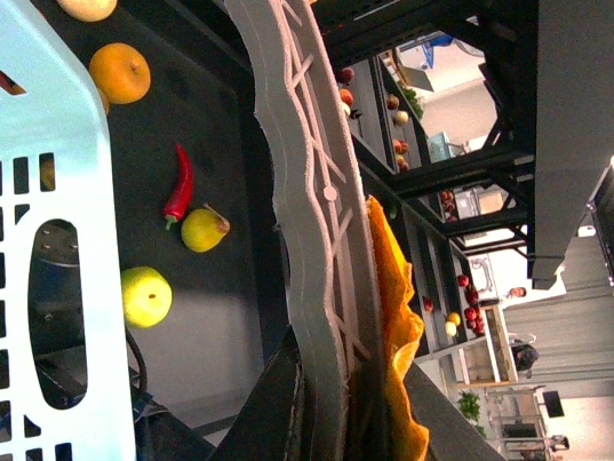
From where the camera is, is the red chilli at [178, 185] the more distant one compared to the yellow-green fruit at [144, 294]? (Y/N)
Y
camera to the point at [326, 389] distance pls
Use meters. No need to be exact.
It's about 0.07 m away.
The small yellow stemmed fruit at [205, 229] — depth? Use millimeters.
I'd estimate 727 mm.
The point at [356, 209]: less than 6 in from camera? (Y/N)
Y
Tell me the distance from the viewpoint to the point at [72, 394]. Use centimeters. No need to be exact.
The point at [72, 394] sits about 29 cm away.
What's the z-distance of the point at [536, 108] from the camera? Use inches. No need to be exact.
I'd say 20 in.
